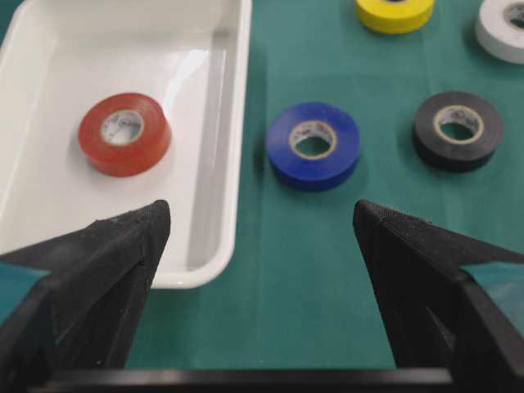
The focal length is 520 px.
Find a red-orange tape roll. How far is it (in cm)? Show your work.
Pixel: (124, 134)
Opposite edges: (86, 154), (164, 115)
Apparent size = √((164 − 86)² + (154 − 115)²) = 87 px
Actual size ≈ 7.0 cm
Depth = focal length × actual size ÷ apparent size = 520 × 7.0 ÷ 87 = 41.8 cm
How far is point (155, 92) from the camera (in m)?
0.476
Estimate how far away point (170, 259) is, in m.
0.393
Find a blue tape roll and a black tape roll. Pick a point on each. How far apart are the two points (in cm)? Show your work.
Blue tape roll: pixel (321, 172), depth ≈ 39.8 cm
Black tape roll: pixel (443, 151), depth ≈ 39.6 cm
Gap across the image ≈ 9.4 cm
Depth gap = 39.8 − 39.6 = 0.2 cm
Total distance = √(gap across the image² + depth gap²) = √(9.4² + 0.2²) = 9.4 cm
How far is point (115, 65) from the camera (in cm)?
49.6
